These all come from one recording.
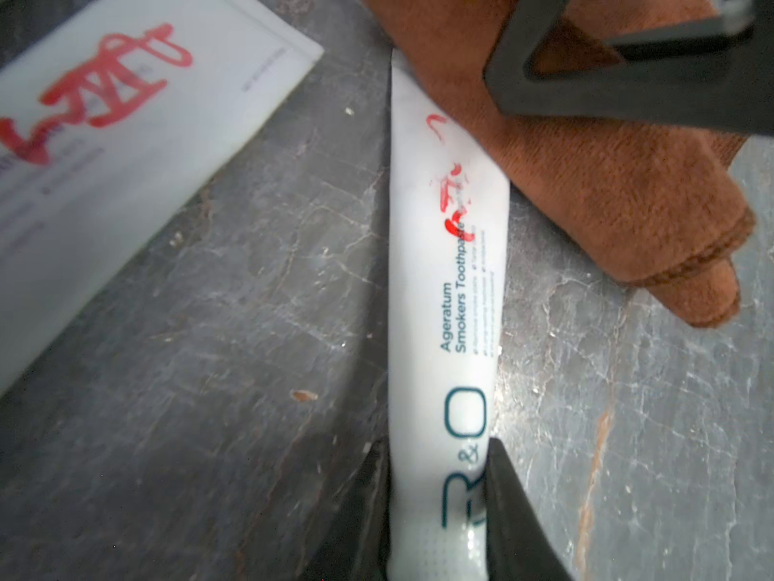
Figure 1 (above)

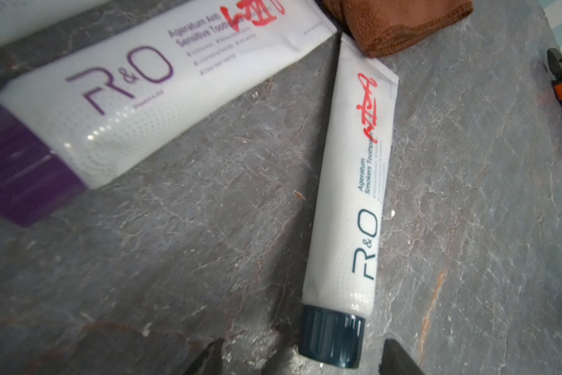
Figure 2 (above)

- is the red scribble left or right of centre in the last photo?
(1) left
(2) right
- 2
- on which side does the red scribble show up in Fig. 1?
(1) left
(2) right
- 1
